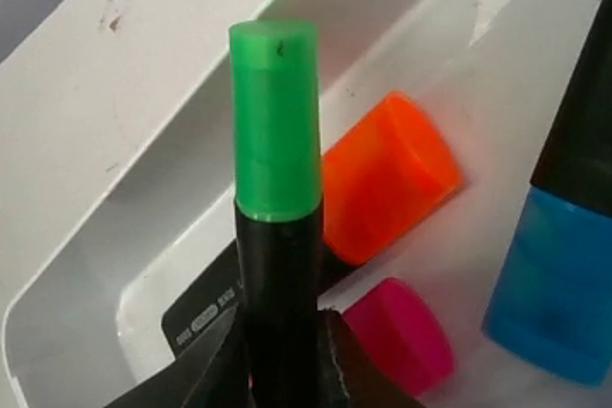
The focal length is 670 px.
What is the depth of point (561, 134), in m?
0.119
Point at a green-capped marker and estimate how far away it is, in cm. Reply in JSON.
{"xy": [275, 91], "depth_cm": 10.7}
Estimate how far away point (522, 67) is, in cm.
13.6
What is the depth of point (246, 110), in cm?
10.9
